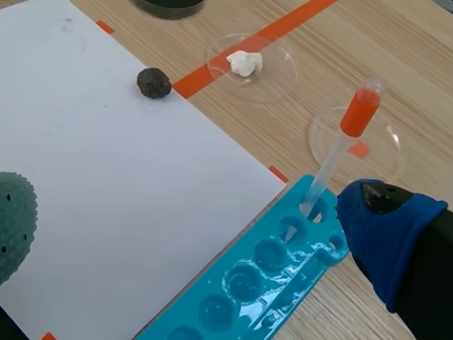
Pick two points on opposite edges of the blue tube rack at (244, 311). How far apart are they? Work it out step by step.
Real span ≈ 5.0 cm
Edge pixels: (201, 275), (273, 336)
Span in pixels = sqrt((273 - 201)^2 + (336 - 275)^2) = 94 px
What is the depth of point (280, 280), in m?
0.223
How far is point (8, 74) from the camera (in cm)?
34.0
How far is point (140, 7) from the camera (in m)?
0.415
